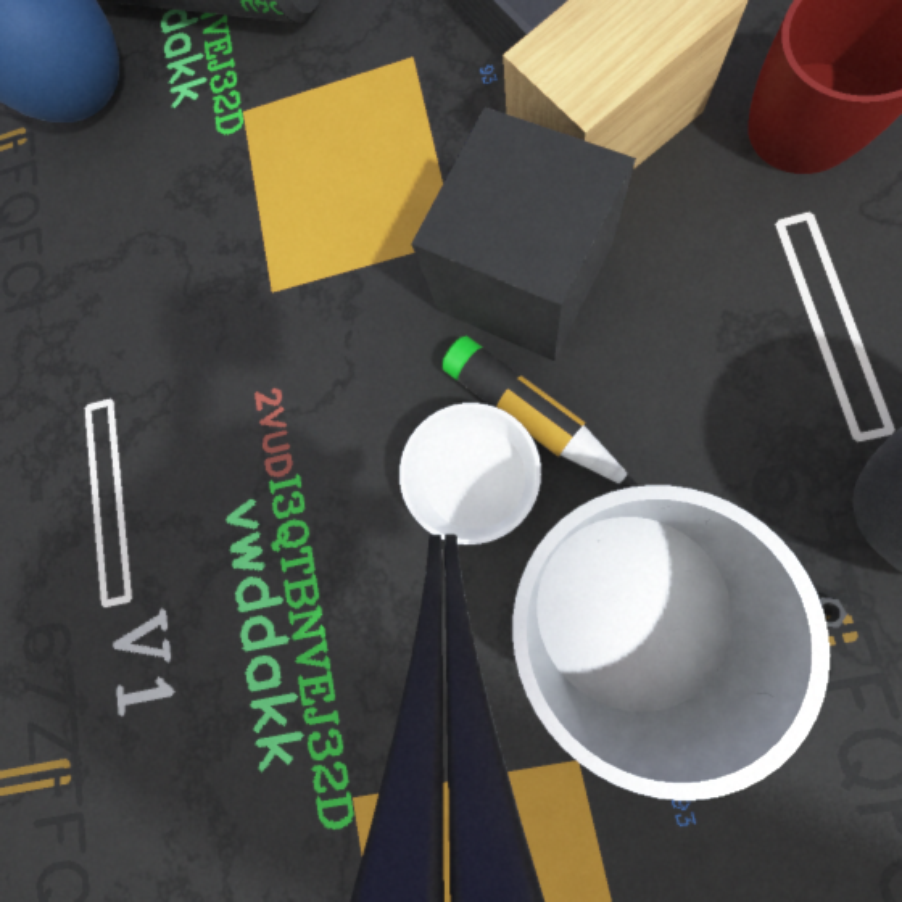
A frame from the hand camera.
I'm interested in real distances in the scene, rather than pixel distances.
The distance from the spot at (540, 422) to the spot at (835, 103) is 145 mm.
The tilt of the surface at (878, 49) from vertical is 6 deg.
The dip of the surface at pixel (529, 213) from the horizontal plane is 0 deg.
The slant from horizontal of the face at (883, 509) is 79 deg.
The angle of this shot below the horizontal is 78 deg.
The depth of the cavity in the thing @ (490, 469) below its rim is 18 mm.
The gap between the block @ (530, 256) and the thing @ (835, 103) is 66 mm.
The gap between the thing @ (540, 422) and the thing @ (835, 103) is 131 mm.
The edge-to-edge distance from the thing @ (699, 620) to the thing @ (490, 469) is 11 mm.
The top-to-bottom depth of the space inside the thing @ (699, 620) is 48 mm.
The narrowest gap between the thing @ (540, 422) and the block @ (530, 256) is 8 mm.
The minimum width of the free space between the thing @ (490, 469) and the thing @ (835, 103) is 148 mm.
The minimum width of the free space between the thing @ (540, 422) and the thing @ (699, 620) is 5 mm.
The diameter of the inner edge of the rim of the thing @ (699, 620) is 75 mm.
